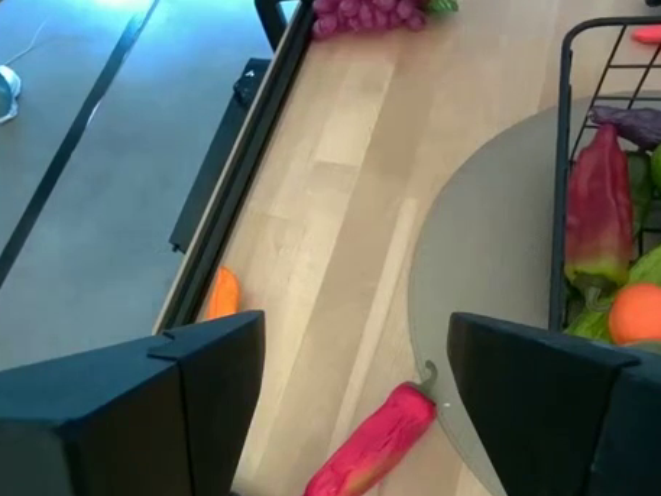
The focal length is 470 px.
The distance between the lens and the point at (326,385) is 0.37 meters.
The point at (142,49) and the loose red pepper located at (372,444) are 1.96 meters apart.
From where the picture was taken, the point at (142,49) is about 1.86 meters away.
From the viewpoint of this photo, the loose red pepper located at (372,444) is 0.32 meters away.
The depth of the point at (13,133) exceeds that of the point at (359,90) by 1.34 meters.
